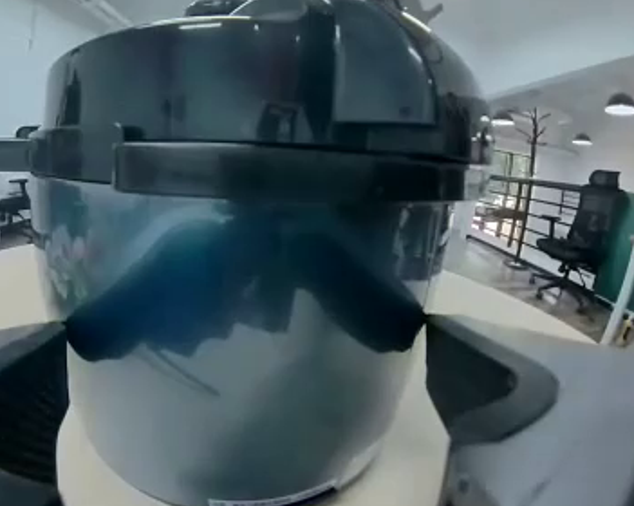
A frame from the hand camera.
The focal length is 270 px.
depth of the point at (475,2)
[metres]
3.009
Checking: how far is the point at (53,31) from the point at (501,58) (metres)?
6.343
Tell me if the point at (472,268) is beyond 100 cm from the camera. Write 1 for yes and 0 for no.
1
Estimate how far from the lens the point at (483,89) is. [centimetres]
364.7
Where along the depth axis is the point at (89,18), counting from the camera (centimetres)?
207.9
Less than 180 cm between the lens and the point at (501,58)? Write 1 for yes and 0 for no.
0
